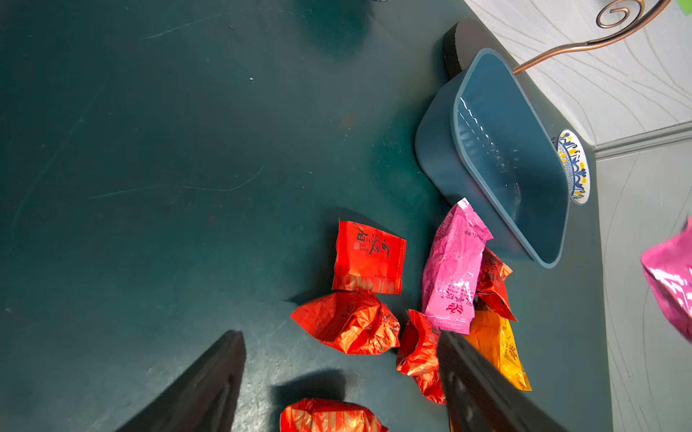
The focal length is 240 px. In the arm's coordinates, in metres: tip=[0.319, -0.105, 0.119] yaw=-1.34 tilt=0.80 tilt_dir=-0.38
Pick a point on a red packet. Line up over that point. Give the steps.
Red packet: pixel (368, 267)
Going straight down, the gripper lands at: (271, 301)
Error right in the picture ≈ 0.078 m
Error up in the picture ≈ 0.023 m
Picture right, in the arm's axes = (cos(yaw), sin(yaw)) = (cos(-1.34), sin(-1.34)) = (0.229, -0.973)
Picture up, in the arm's axes = (-sin(yaw), cos(yaw)) = (0.973, 0.229)
Move = error right × picture right + error up × picture up = 0.078 × (0.229, -0.973) + 0.023 × (0.973, 0.229) = (0.040, -0.071) m
Target = tip + move = (0.319, -0.105) + (0.040, -0.071) = (0.359, -0.176) m
Distance to move = √(0.040² + (-0.071)²) = 0.081 m
Already lined up (within 0.02 m)? 0.081 ≥ 0.02, so no
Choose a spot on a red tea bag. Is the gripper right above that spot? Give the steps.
Red tea bag: pixel (491, 290)
Going straight down, the gripper lands at: (271, 301)
Error right in the picture ≈ 0.226 m
Error up in the picture ≈ -0.004 m
Picture right, in the arm's axes = (cos(yaw), sin(yaw)) = (cos(-1.34), sin(-1.34)) = (0.229, -0.973)
Picture up, in the arm's axes = (-sin(yaw), cos(yaw)) = (0.973, 0.229)
Move = error right × picture right + error up × picture up = 0.226 × (0.229, -0.973) + (-0.004) × (0.973, 0.229) = (0.048, -0.221) m
Target = tip + move = (0.319, -0.105) + (0.048, -0.221) = (0.367, -0.326) m
Distance to move = √(0.048² + (-0.221)²) = 0.226 m
Lined up (within 0.02 m)? 0.226 ≥ 0.02, so no
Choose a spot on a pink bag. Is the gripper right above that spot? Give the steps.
Pink bag: pixel (450, 273)
Going straight down, the gripper lands at: (271, 301)
Error right in the picture ≈ 0.169 m
Error up in the picture ≈ 0.015 m
Picture right, in the arm's axes = (cos(yaw), sin(yaw)) = (cos(-1.34), sin(-1.34)) = (0.229, -0.973)
Picture up, in the arm's axes = (-sin(yaw), cos(yaw)) = (0.973, 0.229)
Move = error right × picture right + error up × picture up = 0.169 × (0.229, -0.973) + 0.015 × (0.973, 0.229) = (0.053, -0.161) m
Target = tip + move = (0.319, -0.105) + (0.053, -0.161) = (0.372, -0.266) m
Distance to move = √(0.053² + (-0.161)²) = 0.169 m
Lined up (within 0.02 m)? 0.169 ≥ 0.02, so no
